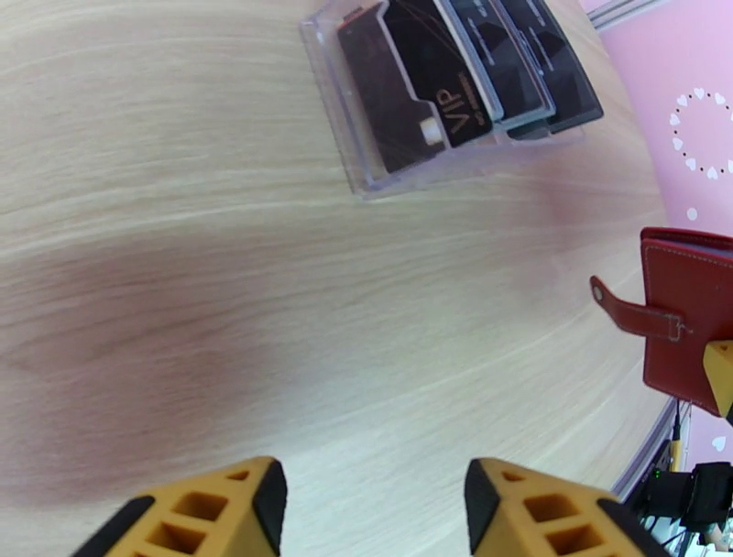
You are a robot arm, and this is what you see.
Input: Let me know the depth of the point at [83, 256].
Output: 10.7 centimeters
Input: Let me know the depth of the point at [372, 524].
Output: 15.2 centimeters
Input: Let me know the depth of the point at [159, 398].
Output: 11.7 centimeters
Input: Let me know the depth of the point at [618, 337].
Output: 29.9 centimeters
Input: Let me know the depth of the point at [635, 212].
Output: 36.9 centimeters
Input: Let me know the depth of the point at [442, 252].
Output: 19.1 centimeters
Input: At what distance from the camera does the point at [246, 362] appear?
Output: 13.6 centimeters
Input: need distance the point at [83, 256] to the point at [246, 362]
Output: 7.4 centimeters
